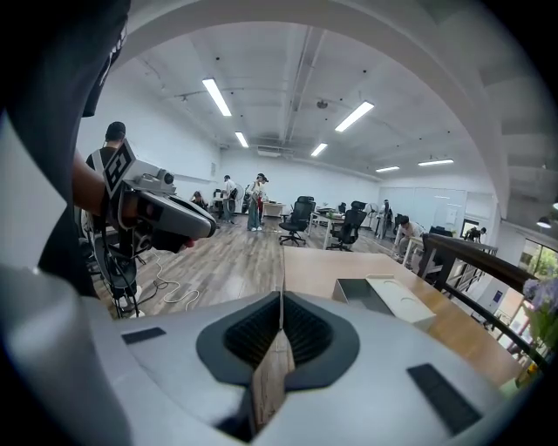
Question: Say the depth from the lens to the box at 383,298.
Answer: Looks like 31.1 centimeters.

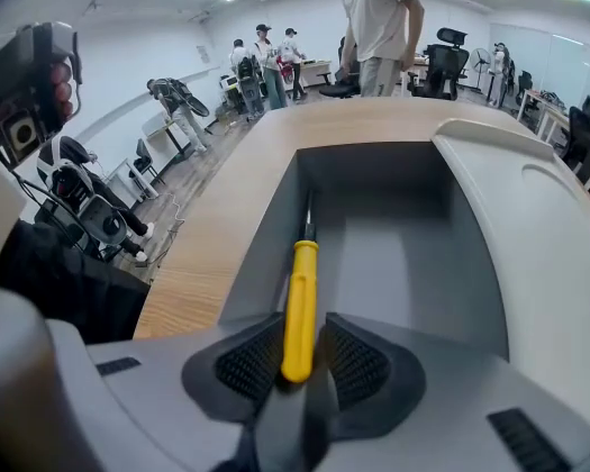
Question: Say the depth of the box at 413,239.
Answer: Looks like 12.1 centimeters.

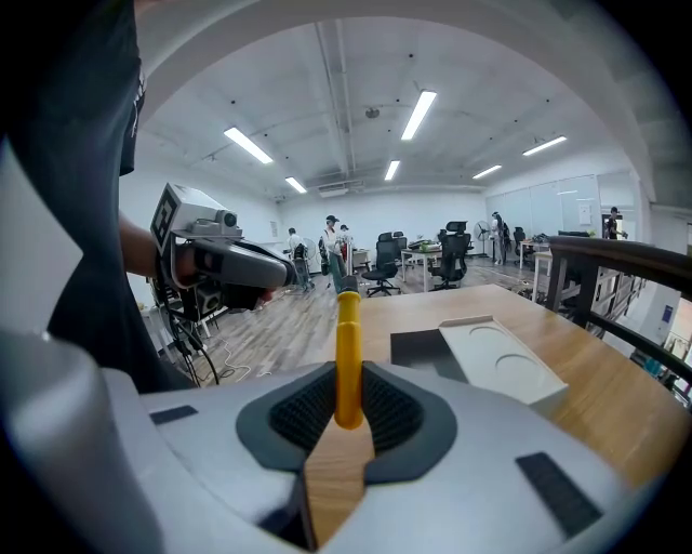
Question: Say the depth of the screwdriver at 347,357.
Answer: Looks like 11.2 centimeters.

